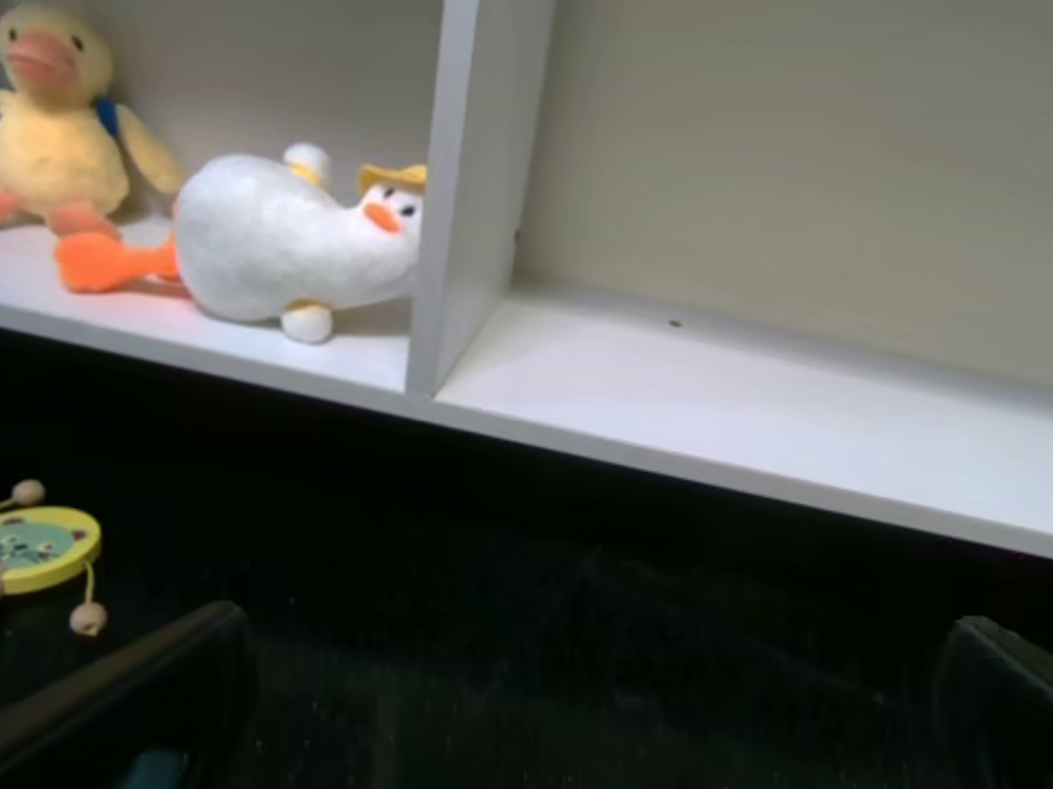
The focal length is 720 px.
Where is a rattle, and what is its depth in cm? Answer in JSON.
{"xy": [23, 549], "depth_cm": 28.4}
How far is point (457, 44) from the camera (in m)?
0.254
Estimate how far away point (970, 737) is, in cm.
8.8
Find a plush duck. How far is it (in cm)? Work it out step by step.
Location: (281, 255)
Edge pixels: (225, 317), (253, 157)
Apparent size = sqrt((253 - 225)**2 + (317 - 157)**2) = 162 px
Real size ~ 7.5 cm
Distance from the camera = focal length * real size / apparent size = 720 * 7.5 / 162 = 33.3 cm
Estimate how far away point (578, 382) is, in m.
0.359
